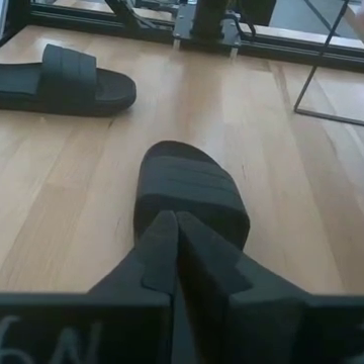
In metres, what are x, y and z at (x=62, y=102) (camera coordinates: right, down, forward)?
(-0.147, -0.098, 0.390)

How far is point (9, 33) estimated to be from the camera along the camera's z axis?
557mm

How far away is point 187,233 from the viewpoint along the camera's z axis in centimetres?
9.1

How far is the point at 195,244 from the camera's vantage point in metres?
0.084

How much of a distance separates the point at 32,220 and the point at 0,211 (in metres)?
0.032

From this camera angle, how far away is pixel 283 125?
0.472m

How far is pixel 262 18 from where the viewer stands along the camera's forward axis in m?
2.239

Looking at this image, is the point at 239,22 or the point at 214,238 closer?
the point at 214,238

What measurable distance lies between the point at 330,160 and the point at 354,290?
18.1 cm

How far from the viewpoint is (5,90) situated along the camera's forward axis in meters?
0.378

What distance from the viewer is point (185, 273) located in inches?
3.64

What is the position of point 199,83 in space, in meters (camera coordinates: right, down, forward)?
(0.026, -0.155, 0.527)

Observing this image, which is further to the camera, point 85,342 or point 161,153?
point 161,153

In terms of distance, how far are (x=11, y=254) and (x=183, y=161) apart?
165 mm

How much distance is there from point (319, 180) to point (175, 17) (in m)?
0.493

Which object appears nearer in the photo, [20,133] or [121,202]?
[121,202]

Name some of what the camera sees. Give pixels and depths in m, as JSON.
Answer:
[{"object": "mid-table black slide", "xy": [189, 187], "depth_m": 0.263}]

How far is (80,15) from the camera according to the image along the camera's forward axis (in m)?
0.620
